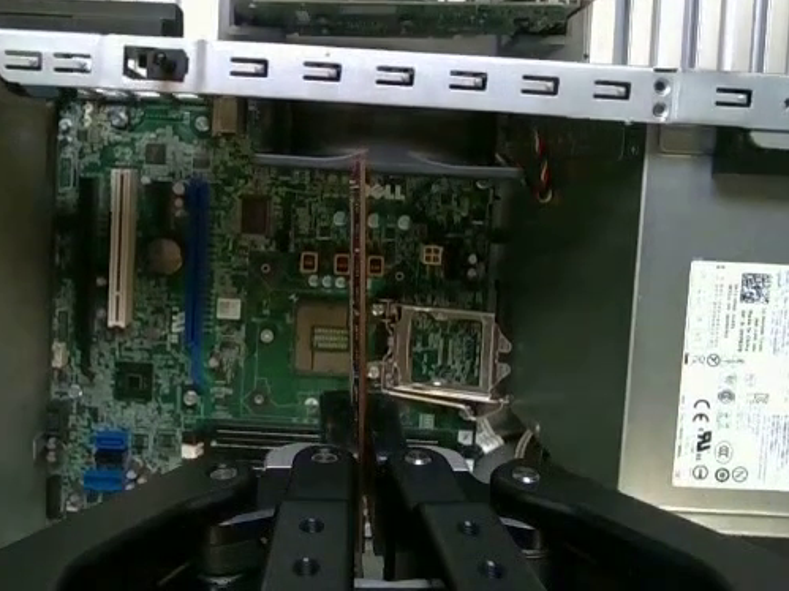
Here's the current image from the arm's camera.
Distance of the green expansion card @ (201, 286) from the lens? 348 millimetres or so.
